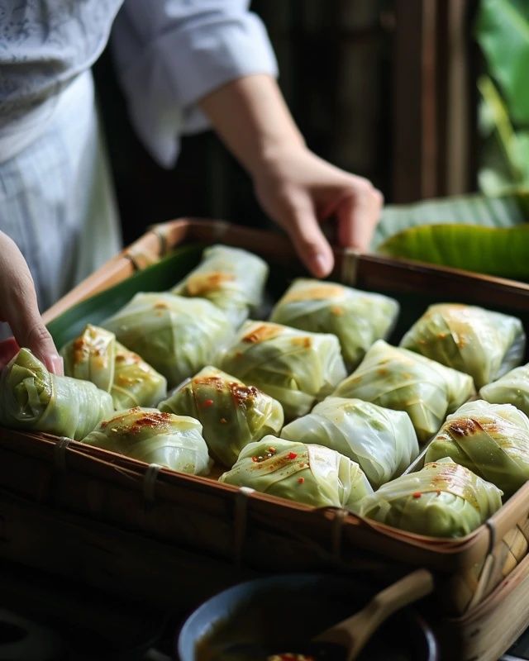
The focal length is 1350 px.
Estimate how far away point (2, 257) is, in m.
0.932
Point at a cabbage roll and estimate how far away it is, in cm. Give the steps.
Position in the image: (300, 473)
Edges: (237, 462), (371, 488)
Size in the image = √((371 - 237)² + (488 - 462)²) = 136 px
Physical size ≈ 9.0 cm
Distance = focal length × physical size / size in the image = 1350 × 9.0 / 136 = 89.3 cm
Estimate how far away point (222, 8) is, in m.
1.231
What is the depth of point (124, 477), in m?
0.877
